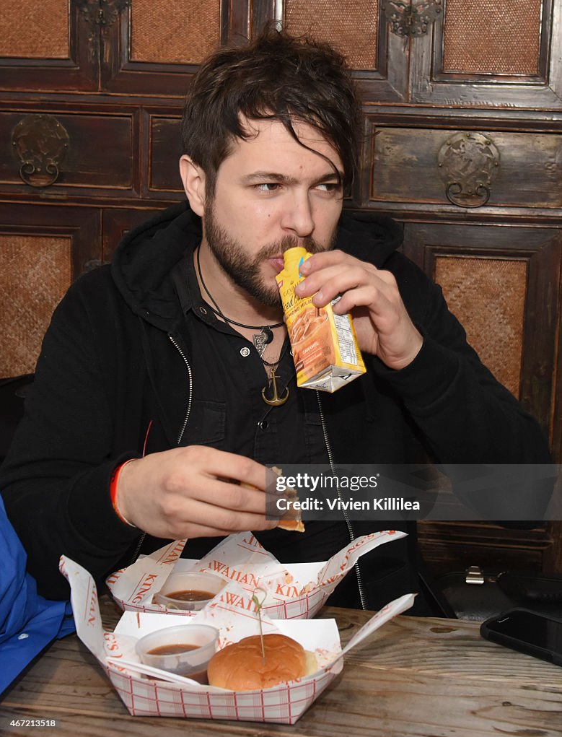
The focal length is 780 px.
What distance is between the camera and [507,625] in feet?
2.97

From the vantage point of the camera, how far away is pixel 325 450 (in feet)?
4.43

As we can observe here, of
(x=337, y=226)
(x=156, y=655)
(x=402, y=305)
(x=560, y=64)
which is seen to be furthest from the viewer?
(x=560, y=64)

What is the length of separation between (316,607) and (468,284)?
56.2 inches

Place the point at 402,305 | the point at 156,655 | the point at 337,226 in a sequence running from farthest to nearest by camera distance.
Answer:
the point at 337,226, the point at 402,305, the point at 156,655

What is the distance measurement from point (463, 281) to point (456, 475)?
95cm

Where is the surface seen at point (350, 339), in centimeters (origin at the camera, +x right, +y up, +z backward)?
(8, 3, -94)

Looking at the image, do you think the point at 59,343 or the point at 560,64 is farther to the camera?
the point at 560,64

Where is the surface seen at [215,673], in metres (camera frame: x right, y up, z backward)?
(-0.06, -0.30, -0.75)

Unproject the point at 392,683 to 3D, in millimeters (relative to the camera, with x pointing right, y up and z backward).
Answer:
(115, -326, -808)

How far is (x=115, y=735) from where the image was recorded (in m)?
0.73

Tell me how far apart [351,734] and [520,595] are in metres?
0.47

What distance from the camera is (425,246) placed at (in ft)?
7.05

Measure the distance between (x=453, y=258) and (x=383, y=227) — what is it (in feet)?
2.19

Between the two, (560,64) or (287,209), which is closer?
(287,209)

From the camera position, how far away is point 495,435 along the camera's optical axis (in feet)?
4.19

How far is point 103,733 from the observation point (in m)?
0.73

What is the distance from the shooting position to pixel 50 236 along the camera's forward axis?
226 cm

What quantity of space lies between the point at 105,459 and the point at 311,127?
64cm

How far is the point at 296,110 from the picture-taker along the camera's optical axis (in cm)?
128

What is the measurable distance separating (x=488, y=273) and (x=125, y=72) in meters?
1.15

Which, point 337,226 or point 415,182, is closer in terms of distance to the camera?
point 337,226

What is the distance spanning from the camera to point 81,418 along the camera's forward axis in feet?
3.93
